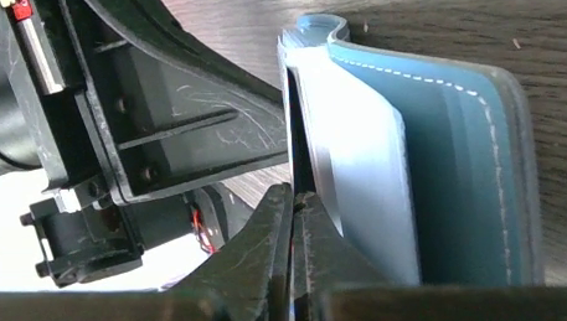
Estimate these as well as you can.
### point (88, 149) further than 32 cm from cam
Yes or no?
no

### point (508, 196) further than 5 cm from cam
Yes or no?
yes

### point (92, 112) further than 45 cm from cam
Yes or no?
no

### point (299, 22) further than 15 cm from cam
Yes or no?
yes

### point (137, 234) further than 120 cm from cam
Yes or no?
no

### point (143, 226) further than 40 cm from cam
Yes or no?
yes

